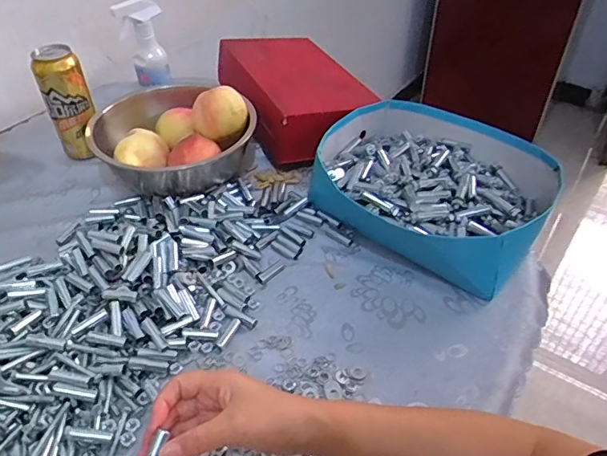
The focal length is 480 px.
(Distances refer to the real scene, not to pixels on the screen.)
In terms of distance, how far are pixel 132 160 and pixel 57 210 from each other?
0.431 ft

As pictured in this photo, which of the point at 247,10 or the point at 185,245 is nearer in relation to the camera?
the point at 185,245

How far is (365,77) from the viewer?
8.149ft

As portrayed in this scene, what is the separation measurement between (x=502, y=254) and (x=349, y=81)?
0.420m

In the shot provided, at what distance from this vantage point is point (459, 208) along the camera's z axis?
23.81 inches

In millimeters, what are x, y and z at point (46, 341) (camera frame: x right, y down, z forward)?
(-262, 115, 493)

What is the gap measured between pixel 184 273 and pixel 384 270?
0.247 m

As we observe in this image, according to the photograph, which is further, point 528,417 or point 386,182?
point 528,417

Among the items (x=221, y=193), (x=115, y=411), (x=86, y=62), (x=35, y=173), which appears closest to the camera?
(x=115, y=411)

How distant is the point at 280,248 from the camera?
63.6 cm

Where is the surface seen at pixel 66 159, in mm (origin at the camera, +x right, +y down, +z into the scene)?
(-382, -111, 784)

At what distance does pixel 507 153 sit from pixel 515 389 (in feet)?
1.098

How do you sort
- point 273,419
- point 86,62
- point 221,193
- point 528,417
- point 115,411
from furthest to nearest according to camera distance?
point 528,417
point 86,62
point 221,193
point 115,411
point 273,419

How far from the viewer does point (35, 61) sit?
0.689 m

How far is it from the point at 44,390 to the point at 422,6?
2077mm

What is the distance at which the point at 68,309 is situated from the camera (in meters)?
0.525

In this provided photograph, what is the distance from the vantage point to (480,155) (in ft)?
2.330

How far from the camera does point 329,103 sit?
0.744 m

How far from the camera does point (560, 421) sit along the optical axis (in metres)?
1.441

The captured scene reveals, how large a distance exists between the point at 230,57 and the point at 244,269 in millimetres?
438

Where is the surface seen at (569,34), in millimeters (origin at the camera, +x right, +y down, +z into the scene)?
(1135, -826, 2069)

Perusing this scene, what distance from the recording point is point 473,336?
54.1 centimetres

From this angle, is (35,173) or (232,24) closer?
(35,173)
